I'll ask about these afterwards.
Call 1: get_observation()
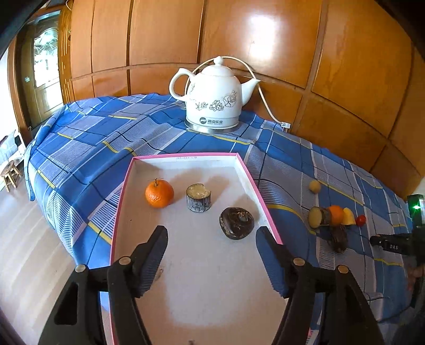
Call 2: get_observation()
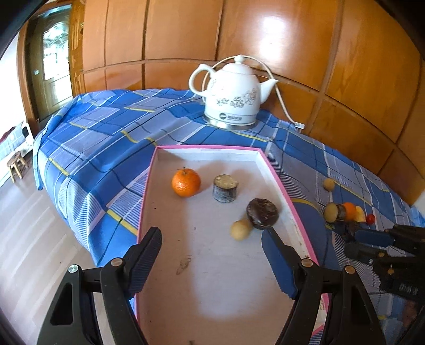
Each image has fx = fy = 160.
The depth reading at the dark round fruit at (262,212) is 19.2cm.
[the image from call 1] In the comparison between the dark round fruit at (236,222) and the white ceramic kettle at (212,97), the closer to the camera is the dark round fruit.
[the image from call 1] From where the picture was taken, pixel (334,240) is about 18.8cm away.
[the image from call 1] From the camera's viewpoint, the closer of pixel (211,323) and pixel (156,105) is pixel (211,323).
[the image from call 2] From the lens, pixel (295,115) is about 48.0cm away.
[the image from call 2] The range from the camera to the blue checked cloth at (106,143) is 28.7cm.
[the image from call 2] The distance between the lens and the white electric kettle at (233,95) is 34.5cm.
